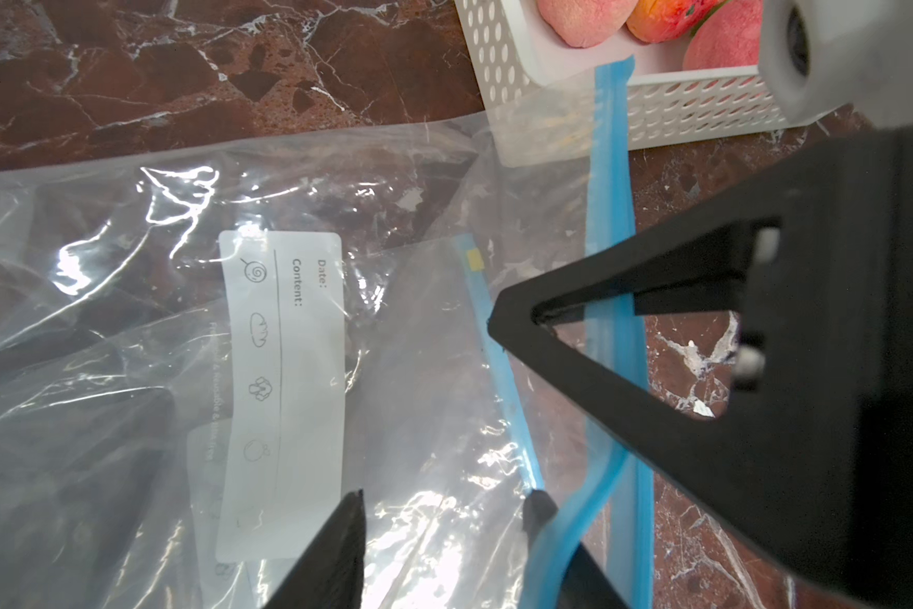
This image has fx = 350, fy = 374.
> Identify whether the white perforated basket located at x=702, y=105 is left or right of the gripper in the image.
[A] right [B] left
[A] right
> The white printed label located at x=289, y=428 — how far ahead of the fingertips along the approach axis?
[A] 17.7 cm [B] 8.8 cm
[B] 8.8 cm
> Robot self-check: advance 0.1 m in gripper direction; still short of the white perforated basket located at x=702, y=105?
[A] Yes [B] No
[A] Yes
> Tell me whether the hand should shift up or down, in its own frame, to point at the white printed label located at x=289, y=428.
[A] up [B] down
[B] down
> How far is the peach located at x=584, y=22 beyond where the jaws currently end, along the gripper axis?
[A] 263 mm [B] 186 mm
[A] 263 mm
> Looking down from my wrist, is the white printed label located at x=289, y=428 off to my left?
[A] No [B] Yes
[B] Yes
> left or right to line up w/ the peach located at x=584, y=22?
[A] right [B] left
[A] right
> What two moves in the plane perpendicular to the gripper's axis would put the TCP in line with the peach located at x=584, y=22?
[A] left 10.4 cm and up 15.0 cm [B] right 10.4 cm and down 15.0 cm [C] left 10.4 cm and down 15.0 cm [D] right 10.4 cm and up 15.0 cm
[D] right 10.4 cm and up 15.0 cm
